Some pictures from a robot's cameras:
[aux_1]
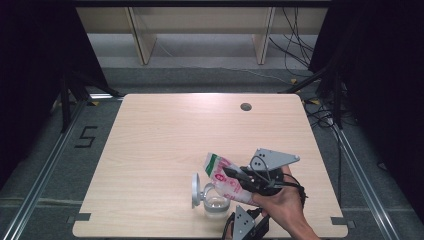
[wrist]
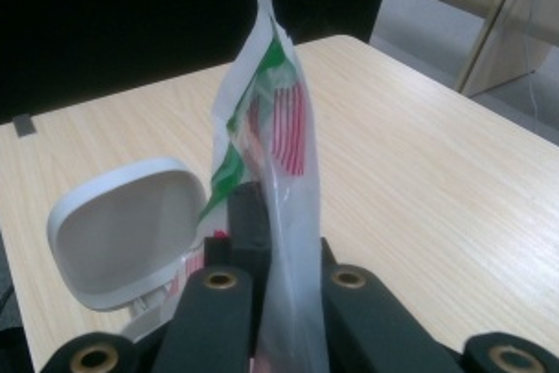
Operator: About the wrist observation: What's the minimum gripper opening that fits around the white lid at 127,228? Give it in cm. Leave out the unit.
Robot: 7.3
